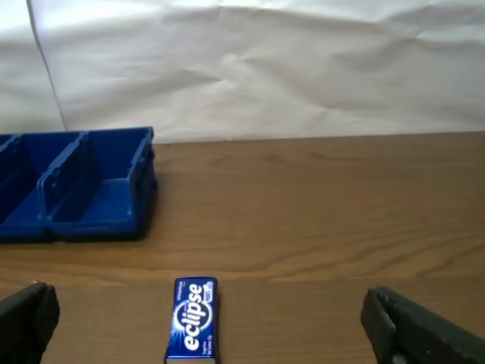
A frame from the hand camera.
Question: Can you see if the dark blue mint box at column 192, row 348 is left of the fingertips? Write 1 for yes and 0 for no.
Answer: 1

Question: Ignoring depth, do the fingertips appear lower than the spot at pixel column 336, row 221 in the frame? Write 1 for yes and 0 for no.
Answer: 1.

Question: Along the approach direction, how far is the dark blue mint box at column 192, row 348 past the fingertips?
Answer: I'd say 8.3 centimetres.

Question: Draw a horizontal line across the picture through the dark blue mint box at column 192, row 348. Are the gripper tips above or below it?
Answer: The gripper tips appear above the dark blue mint box at column 192, row 348 in the picture.

